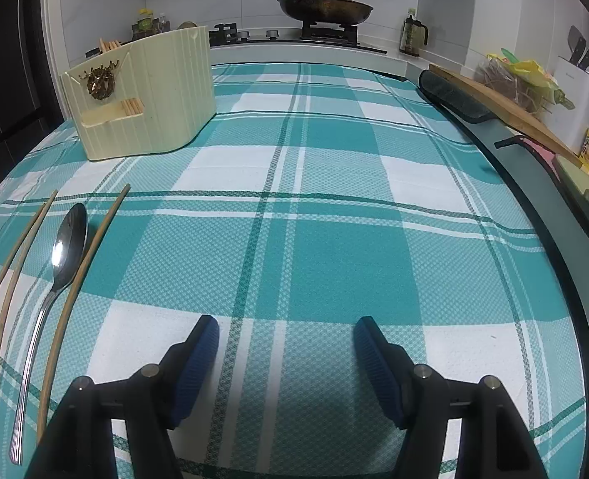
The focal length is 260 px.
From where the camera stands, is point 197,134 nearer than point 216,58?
Yes

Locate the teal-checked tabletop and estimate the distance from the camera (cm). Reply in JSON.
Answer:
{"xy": [331, 255], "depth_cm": 14.9}

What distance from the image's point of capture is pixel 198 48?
20.2cm

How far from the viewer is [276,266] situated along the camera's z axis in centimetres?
14.3

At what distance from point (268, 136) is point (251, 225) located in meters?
0.129

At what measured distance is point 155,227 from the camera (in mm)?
160

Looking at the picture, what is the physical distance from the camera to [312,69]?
0.487 m

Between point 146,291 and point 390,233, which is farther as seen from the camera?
point 390,233

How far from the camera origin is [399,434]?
8.3 cm

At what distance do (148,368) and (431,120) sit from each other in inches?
17.23

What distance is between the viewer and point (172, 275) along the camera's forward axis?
135 mm

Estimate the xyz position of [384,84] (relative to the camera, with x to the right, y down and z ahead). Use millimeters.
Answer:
(195, -334, 453)

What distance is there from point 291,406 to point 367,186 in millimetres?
165

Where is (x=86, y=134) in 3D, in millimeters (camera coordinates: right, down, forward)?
(-235, -125, 202)

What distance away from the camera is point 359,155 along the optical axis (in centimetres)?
22.8

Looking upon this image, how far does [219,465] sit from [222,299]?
84 mm

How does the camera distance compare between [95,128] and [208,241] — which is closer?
[208,241]

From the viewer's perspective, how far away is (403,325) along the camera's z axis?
120 mm
